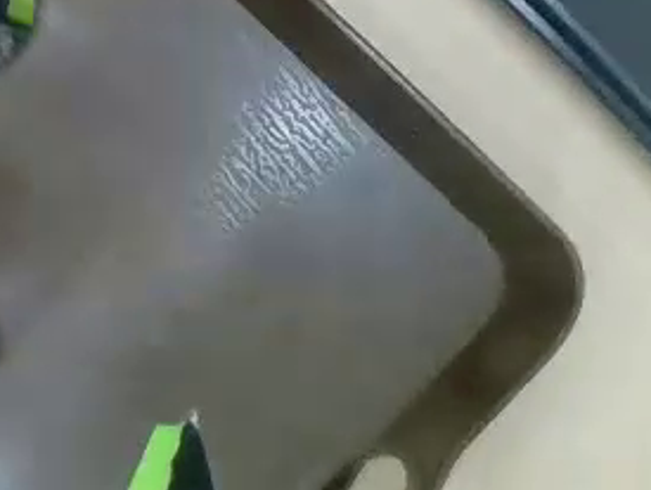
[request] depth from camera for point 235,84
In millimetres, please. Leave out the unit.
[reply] 302
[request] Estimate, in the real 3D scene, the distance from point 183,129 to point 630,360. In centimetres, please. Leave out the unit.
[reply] 19.7
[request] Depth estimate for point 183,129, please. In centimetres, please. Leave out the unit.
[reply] 30.3
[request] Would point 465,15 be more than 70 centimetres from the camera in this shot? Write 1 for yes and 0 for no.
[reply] 0
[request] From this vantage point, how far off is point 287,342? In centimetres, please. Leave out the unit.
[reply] 31.6
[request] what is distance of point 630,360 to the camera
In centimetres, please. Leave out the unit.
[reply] 32.8
